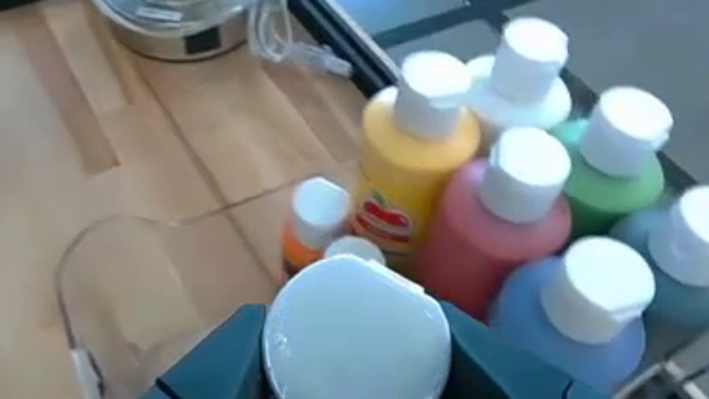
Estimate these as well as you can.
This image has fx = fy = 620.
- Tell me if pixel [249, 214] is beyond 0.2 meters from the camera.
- Yes
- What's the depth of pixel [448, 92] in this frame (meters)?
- Around 0.242 meters
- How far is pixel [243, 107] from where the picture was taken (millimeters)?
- Around 452 millimeters
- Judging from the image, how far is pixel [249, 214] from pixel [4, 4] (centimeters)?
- Around 29.3 centimeters
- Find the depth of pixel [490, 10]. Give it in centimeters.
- Around 200.5 centimeters
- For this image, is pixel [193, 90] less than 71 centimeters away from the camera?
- Yes
